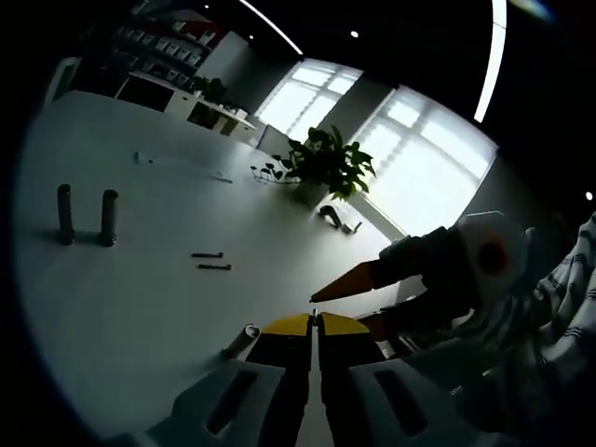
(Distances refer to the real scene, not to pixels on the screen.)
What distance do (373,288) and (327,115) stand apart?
3.162 metres

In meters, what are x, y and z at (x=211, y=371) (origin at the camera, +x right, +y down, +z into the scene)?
(-0.096, 0.138, 0.135)

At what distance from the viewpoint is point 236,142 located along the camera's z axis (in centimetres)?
100.4

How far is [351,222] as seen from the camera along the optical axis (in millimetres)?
1216

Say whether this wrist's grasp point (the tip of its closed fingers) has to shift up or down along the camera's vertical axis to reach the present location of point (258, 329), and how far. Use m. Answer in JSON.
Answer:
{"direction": "down", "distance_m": 0.028}

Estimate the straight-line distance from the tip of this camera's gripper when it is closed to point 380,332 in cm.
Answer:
4.8

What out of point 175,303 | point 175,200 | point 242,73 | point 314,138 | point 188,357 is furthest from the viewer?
point 242,73

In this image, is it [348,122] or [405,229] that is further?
[348,122]

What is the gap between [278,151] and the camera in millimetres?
1698

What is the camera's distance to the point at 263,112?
3.602 m

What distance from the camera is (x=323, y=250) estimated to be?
22.37 inches

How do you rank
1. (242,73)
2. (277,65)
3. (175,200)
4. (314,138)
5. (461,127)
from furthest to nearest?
(242,73), (277,65), (461,127), (314,138), (175,200)

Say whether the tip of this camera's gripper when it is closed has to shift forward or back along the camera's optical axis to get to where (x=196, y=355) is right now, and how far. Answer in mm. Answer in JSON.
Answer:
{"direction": "forward", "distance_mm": 23}

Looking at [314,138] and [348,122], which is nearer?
[314,138]

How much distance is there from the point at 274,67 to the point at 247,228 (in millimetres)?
5114

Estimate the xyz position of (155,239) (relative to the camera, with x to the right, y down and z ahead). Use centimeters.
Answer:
(-21.2, 1.6, 20.7)

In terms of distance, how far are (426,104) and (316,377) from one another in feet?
10.330

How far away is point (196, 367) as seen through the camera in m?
0.128

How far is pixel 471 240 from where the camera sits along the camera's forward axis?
11.0 centimetres

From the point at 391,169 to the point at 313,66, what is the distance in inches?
113.07

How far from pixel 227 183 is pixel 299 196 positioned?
417 millimetres

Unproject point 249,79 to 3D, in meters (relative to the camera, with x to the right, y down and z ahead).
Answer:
(-1.657, -3.930, 3.934)

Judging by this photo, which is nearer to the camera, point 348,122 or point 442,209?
point 442,209

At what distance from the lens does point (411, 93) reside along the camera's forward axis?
215.5 cm

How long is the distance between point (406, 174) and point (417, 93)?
4.480 ft

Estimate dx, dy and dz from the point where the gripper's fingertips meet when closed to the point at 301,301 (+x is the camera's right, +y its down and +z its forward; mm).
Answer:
(-21, 65, 203)

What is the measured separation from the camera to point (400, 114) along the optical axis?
2.256 metres
